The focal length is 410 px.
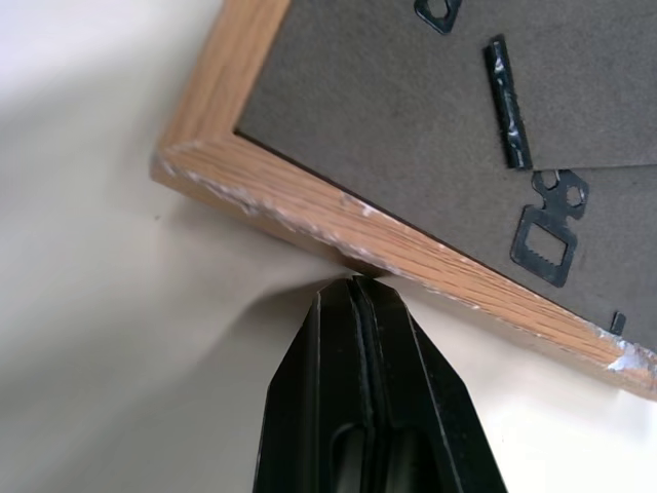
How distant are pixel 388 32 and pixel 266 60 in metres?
0.026

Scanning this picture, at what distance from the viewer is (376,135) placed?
0.074 m

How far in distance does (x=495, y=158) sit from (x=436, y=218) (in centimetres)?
2.2

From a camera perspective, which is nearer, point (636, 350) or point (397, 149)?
point (397, 149)

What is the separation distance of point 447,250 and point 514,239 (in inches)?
0.79

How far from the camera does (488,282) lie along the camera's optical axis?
0.083m

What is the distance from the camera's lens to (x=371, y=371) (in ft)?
0.208

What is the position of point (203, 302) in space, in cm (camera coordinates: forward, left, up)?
(9.1, 2.7, -1.3)

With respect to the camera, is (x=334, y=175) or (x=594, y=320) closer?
(x=334, y=175)

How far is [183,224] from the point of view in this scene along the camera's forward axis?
0.296 ft

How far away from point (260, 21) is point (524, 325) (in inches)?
3.13

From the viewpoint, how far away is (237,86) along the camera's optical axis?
0.062m

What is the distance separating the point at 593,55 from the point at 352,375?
9.8 cm

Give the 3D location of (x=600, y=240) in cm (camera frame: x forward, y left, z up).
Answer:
(10.4, -7.2, 0.1)

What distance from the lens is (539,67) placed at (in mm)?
91

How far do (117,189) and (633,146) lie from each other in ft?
0.425

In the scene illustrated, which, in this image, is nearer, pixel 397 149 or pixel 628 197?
pixel 397 149

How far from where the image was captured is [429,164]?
0.260 feet

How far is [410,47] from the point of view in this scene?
0.077 meters

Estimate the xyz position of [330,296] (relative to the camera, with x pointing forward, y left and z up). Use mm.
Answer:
(70, -1, -9)

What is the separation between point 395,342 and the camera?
67mm
